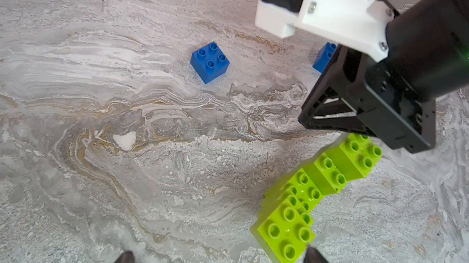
Q: If they were exactly equal in size, which would fill more of the frame: the small blue brick at (209, 62) or the green lego at (282, 231)?
A: the green lego
Q: If my eyes are on the green lego at (282, 231) and I'm where the camera is, should I glance left or right to spot the small blue brick at (209, 62)?
A: left
Q: From the camera's view, which of the two is not the leftmost: the green lego at (282, 231) or the small blue brick at (209, 62)?
A: the green lego
Q: Cropping in from just one edge, from which edge, bottom or top, would the green lego at (282, 231) survive longer than the small blue brick at (209, 62)?
A: top
